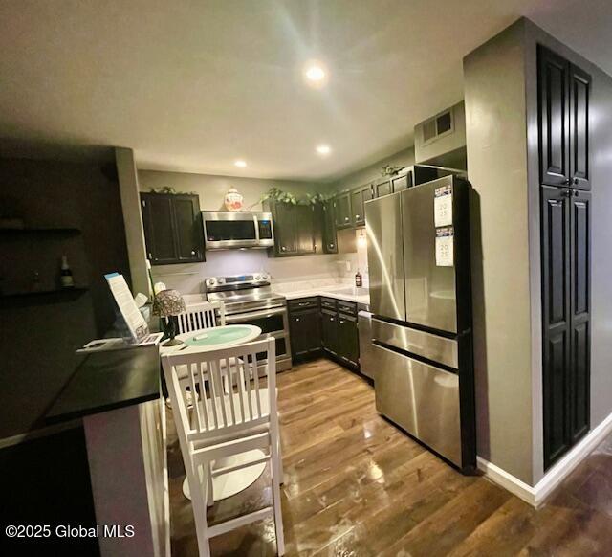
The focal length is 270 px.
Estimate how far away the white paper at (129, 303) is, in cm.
143.0
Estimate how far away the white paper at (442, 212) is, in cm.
163.8
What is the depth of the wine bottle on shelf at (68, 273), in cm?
268.0
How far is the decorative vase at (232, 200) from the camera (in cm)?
358.8
